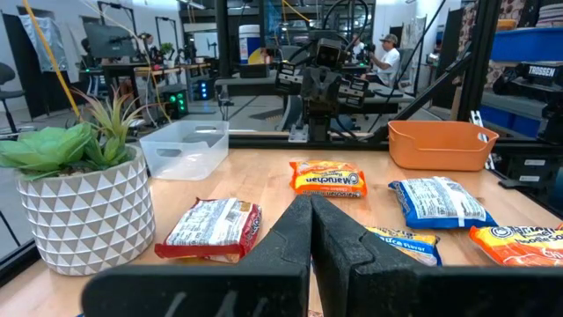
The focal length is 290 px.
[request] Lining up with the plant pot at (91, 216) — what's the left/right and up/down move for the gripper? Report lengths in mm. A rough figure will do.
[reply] left 220 mm, then down 106 mm
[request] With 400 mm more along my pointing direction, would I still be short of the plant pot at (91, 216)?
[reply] no
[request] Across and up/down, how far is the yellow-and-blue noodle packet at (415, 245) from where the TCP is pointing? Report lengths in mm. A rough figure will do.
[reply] right 138 mm, then down 142 mm
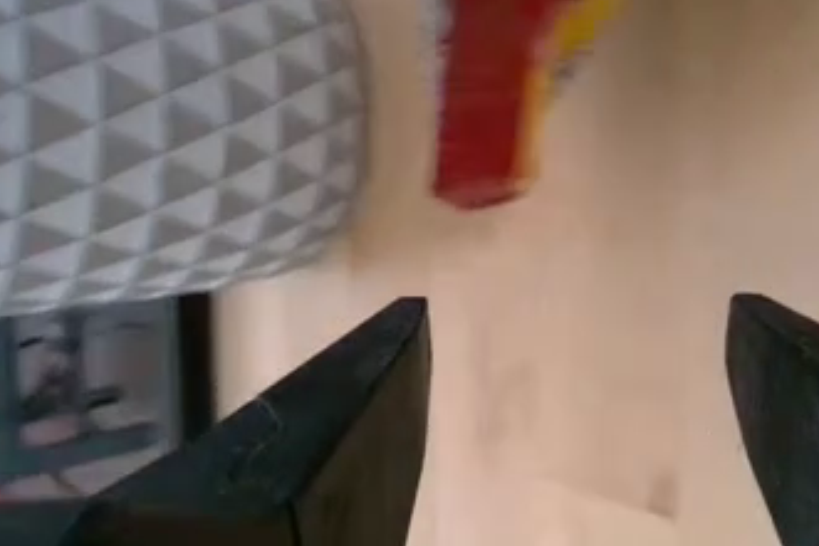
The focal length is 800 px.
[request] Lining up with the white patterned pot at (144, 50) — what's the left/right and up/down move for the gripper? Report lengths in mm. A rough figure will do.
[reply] left 114 mm, then up 18 mm
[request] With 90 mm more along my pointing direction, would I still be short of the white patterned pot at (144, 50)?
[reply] yes
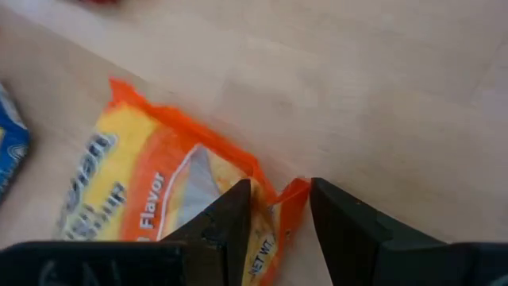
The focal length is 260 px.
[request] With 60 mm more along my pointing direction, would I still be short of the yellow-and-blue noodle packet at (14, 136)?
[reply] yes
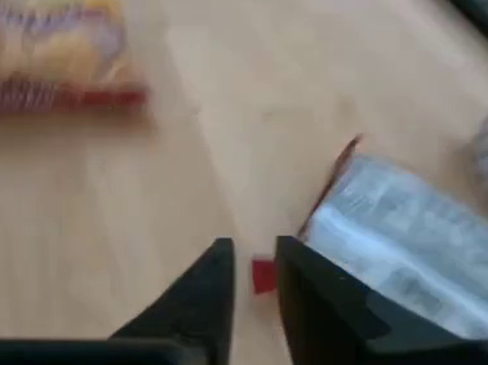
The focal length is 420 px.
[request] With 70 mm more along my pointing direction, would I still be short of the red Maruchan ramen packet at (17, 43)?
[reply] yes
